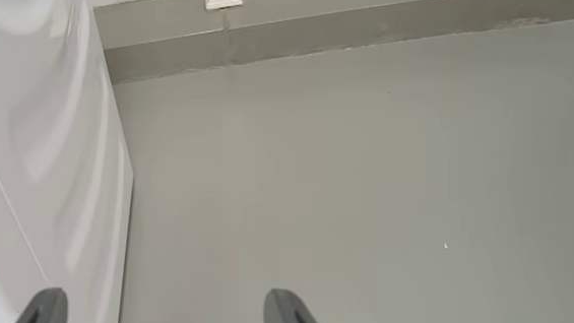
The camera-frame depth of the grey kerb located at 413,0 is 1.099 metres.
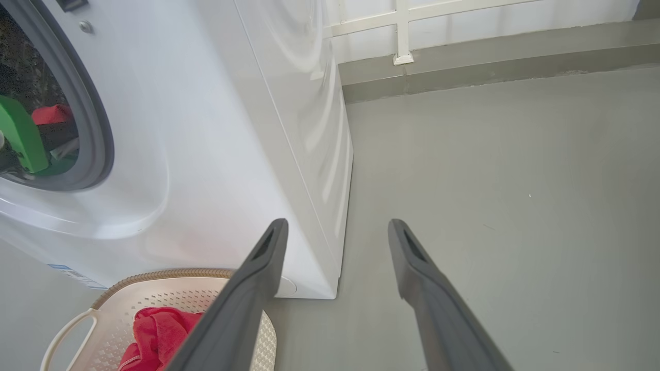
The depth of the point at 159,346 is 0.348 metres.
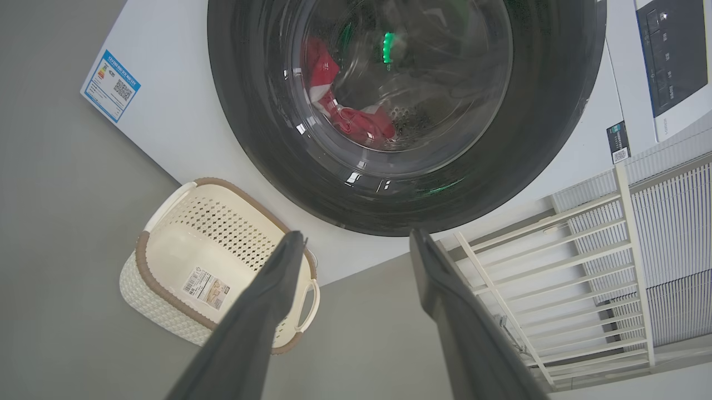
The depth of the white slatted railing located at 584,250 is 1.578 metres.
